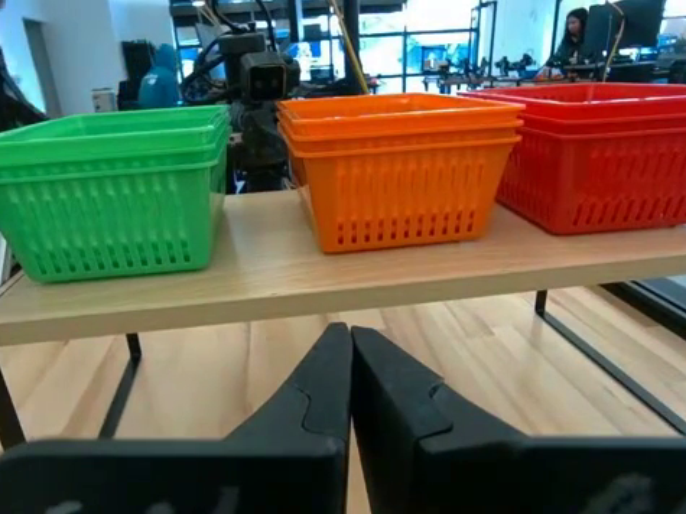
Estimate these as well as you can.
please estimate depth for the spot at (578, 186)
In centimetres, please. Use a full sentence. The spot at (578, 186) appears at a camera distance of 25.6 cm.
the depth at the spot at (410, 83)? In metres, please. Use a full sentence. From the viewpoint of this photo, the spot at (410, 83) is 4.157 m away.
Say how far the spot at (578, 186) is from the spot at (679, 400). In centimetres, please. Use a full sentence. The 3D distance between the spot at (578, 186) and the spot at (679, 400) comes to 22.4 cm.
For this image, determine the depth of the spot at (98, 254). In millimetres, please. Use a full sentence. The spot at (98, 254) appears at a camera distance of 225 mm.
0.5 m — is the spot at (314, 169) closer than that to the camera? yep
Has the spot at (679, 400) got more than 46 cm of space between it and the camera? nope
